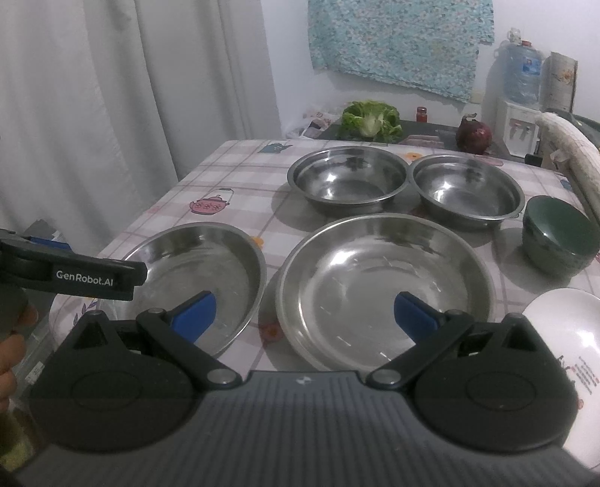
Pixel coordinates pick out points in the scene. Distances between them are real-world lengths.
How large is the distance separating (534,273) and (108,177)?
1445mm

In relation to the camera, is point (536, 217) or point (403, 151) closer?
point (536, 217)

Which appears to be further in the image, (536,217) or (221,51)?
(221,51)

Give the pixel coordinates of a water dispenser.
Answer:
(519, 94)

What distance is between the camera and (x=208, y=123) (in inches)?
60.67

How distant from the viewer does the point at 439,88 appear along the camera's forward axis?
166.7 cm

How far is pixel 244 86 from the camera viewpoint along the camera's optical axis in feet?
5.42

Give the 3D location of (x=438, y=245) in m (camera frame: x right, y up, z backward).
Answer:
(0.136, -0.018, -0.263)

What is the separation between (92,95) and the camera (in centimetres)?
84.6

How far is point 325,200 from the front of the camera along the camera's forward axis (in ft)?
1.07

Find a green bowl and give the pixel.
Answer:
(559, 236)

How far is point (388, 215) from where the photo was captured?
0.29 metres

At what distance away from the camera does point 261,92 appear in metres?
1.65

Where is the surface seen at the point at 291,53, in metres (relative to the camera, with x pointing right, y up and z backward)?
(-0.096, 1.227, -1.681)

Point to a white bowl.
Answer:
(570, 352)

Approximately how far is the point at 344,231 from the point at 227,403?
0.26m

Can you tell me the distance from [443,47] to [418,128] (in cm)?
135.5

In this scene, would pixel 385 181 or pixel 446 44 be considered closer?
pixel 385 181

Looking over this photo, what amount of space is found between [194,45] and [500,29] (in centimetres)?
199.4

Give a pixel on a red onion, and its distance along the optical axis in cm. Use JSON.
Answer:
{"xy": [473, 135], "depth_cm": 55.1}

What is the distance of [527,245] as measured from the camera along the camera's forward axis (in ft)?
0.81
